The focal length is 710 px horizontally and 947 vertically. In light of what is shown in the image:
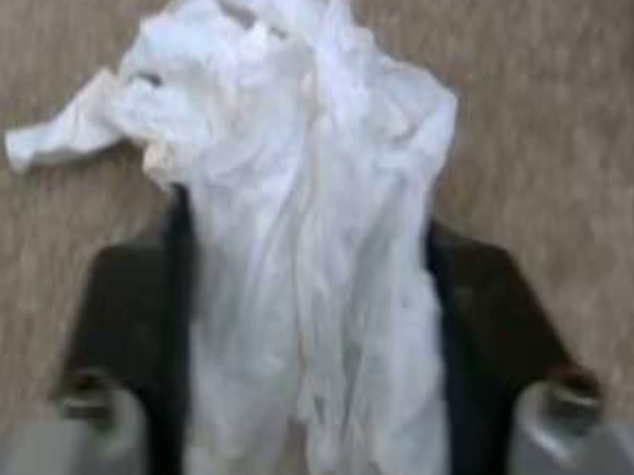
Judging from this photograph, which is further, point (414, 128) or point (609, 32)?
point (609, 32)

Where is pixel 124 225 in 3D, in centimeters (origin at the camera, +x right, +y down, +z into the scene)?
(-4.0, -0.2, 14.5)

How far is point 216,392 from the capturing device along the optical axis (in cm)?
10.8

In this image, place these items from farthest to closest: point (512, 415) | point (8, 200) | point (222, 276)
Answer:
point (8, 200) → point (222, 276) → point (512, 415)

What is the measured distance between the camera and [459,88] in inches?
6.46

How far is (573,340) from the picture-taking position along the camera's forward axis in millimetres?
141

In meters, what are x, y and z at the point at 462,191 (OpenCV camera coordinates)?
(0.030, -0.007, 0.153)

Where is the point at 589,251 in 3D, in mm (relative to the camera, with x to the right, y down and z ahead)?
(53, 2, 149)

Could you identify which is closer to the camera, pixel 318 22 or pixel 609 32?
pixel 318 22

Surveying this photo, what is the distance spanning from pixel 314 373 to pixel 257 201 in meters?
0.022

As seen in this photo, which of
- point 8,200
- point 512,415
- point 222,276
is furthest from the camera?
point 8,200

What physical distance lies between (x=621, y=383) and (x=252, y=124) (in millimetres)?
77

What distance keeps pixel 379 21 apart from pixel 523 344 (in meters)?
0.092

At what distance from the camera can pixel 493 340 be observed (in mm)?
95

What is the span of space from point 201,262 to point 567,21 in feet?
0.342

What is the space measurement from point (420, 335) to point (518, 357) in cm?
1.9

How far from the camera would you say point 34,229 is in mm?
144

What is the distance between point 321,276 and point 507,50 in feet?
0.266

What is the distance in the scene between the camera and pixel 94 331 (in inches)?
3.46

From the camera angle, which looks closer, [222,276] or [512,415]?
[512,415]

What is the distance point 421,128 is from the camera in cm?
12.4

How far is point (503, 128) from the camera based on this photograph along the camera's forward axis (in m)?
0.160

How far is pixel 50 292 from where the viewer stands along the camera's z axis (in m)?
0.139
